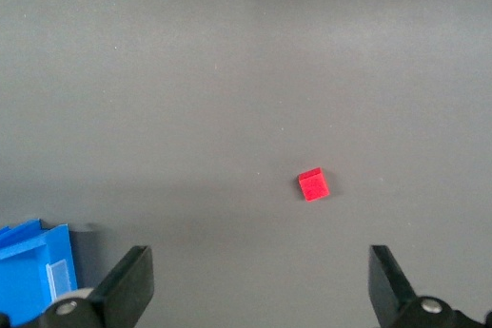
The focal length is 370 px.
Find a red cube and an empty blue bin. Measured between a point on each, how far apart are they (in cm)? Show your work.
Red cube: pixel (313, 184), depth ≈ 54.7 cm
Empty blue bin: pixel (13, 275), depth ≈ 59.8 cm
Difference across the image ≈ 51.0 cm
Depth difference = 59.8 − 54.7 = 5.1 cm
Distance = √(difference across the image² + depth difference²) = √(51.0² + 5.1²) = 51.3 cm
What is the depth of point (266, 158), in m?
0.569
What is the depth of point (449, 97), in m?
0.548
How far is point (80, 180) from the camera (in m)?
0.583
